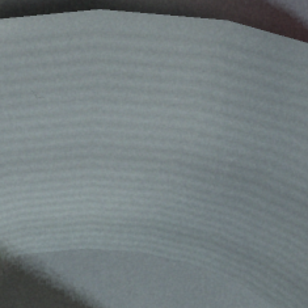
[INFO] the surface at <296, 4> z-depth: 12.2cm
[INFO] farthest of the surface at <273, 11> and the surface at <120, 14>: The surface at <273, 11>
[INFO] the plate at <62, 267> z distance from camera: 12.7cm
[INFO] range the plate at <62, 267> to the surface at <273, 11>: 7.2cm
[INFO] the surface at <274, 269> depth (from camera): 13.4cm
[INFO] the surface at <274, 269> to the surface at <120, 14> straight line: 7.2cm
